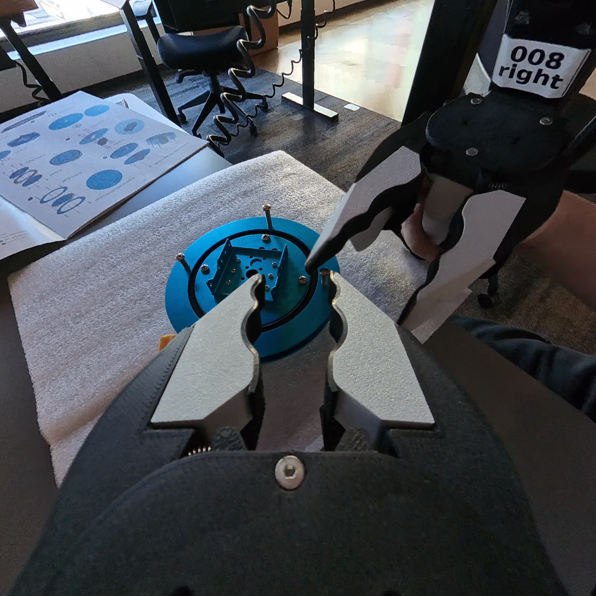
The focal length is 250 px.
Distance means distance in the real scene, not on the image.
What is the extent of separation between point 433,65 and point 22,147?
2.032ft

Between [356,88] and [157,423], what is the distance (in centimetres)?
274.8

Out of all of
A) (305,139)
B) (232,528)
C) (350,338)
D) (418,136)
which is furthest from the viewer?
(305,139)

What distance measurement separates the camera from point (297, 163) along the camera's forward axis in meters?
0.30

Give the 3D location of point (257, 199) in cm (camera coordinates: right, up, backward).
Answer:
(-4.3, 10.4, -26.2)

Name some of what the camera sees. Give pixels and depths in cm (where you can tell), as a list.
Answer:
- screw (324,275)
- white foam sheet (97,290): 21.0 cm

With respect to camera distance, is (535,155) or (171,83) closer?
(535,155)

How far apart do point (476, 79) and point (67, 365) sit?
1.06m

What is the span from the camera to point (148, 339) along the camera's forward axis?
0.599ft

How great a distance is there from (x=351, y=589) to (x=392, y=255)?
0.672 feet

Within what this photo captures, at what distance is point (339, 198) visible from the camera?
0.26 meters

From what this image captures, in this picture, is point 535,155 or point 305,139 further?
point 305,139

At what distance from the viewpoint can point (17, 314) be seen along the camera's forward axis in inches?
7.93

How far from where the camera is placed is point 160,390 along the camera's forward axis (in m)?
0.07

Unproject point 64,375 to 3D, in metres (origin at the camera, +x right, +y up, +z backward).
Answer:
(-0.160, -0.053, -0.172)

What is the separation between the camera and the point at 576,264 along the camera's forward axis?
19.3 centimetres

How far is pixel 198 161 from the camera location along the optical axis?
1.036 ft

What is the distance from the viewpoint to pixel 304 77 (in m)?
1.76
